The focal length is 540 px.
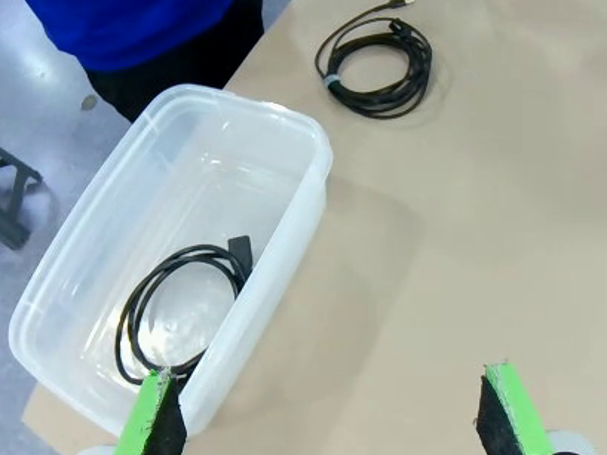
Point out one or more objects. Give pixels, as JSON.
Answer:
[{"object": "bin", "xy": [297, 172]}]

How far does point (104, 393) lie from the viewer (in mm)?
505

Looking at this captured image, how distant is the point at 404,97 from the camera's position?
0.621m

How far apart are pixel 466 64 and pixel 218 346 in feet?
1.519

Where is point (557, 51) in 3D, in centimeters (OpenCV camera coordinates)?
(33.0, -23.5, 62.7)

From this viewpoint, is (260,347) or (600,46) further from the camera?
(600,46)

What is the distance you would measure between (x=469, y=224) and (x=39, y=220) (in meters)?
1.740

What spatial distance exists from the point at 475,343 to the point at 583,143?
0.898 feet

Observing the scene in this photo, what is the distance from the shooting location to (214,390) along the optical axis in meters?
0.463

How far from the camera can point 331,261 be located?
0.556 meters

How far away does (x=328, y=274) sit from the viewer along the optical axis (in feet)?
1.803

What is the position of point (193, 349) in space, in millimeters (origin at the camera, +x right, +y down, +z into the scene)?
(-113, 124, 533)

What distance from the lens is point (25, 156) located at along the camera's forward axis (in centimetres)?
200.9

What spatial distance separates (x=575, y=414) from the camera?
437 mm

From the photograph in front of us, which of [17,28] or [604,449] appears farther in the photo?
[17,28]

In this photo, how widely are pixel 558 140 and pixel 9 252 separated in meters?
1.877

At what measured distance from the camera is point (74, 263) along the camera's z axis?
51.5 centimetres

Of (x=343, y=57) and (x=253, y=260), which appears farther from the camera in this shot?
(x=343, y=57)
